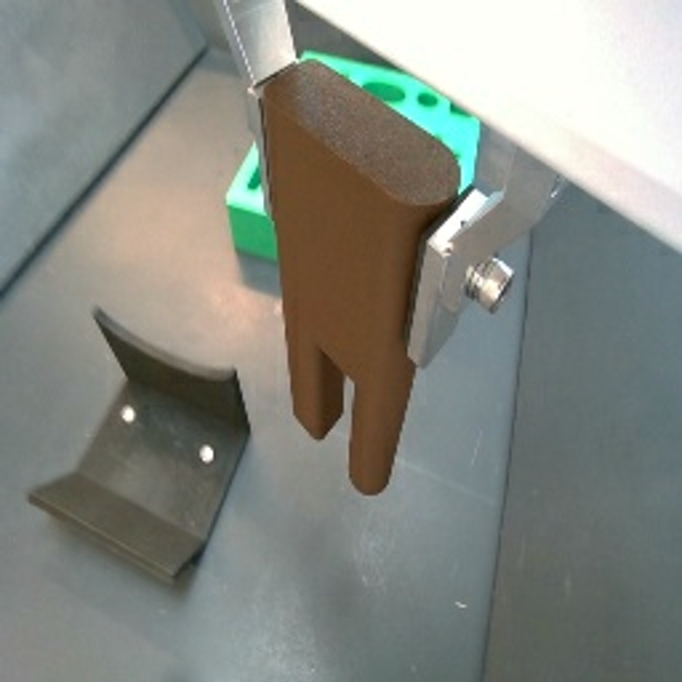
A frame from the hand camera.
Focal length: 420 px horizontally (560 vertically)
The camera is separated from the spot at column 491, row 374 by 380mm.
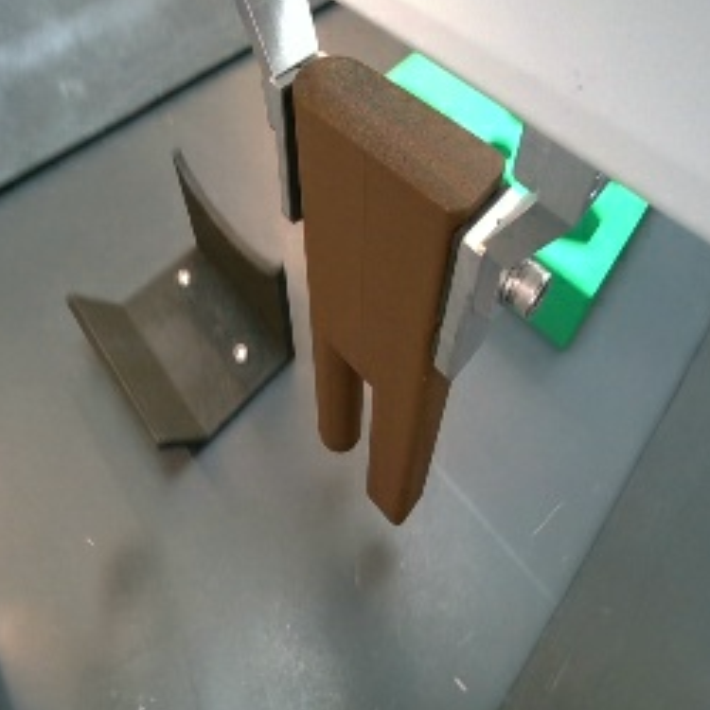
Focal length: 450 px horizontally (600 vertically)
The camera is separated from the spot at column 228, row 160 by 428mm.
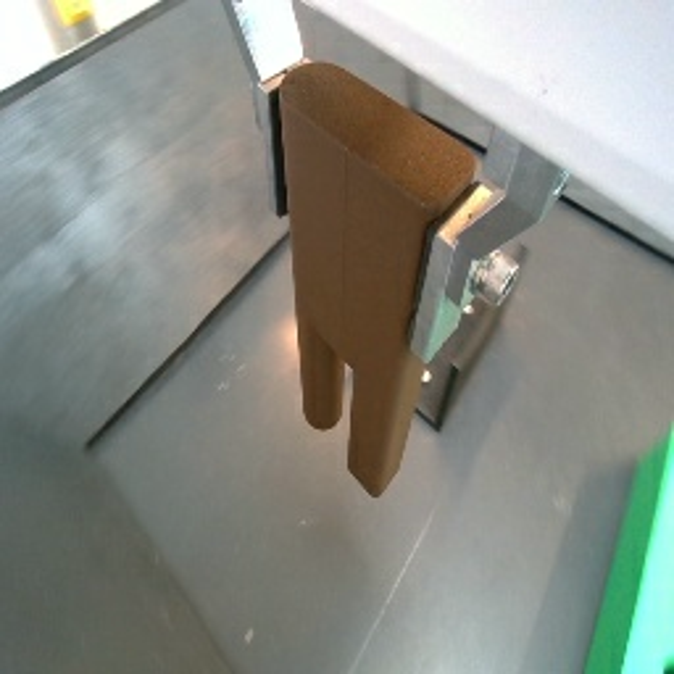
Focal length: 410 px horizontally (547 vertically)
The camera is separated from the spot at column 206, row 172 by 409mm.
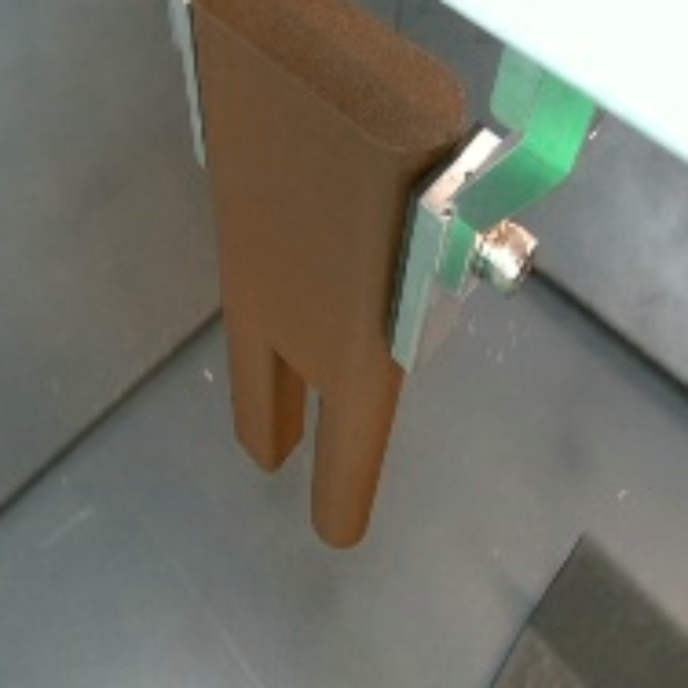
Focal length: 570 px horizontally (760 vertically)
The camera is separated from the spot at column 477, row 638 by 271mm.
